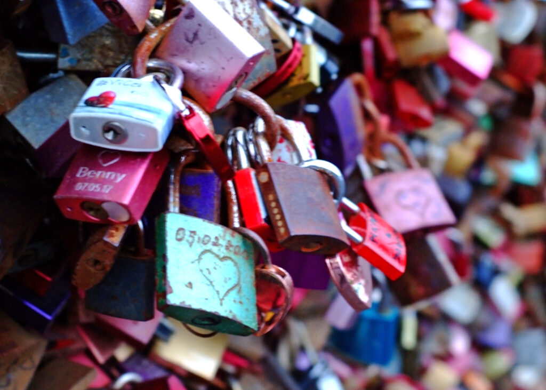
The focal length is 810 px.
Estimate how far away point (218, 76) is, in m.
0.294
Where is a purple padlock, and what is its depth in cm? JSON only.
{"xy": [341, 127], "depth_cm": 39.7}
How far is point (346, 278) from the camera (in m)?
0.321
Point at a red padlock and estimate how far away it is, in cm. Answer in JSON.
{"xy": [377, 240], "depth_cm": 33.2}
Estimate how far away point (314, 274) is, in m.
0.346
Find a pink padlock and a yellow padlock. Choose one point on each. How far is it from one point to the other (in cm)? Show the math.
Pink padlock: pixel (109, 184), depth: about 27.5 cm
Yellow padlock: pixel (299, 76), depth: about 37.0 cm
Offset in the image plane: about 8.4 cm
Depth offset = 37.0 - 27.5 = 9.5 cm
Total distance = sqrt(offset in the image plane^2 + depth offset^2) = sqrt(8.4^2 + 9.5^2) = 12.7 cm
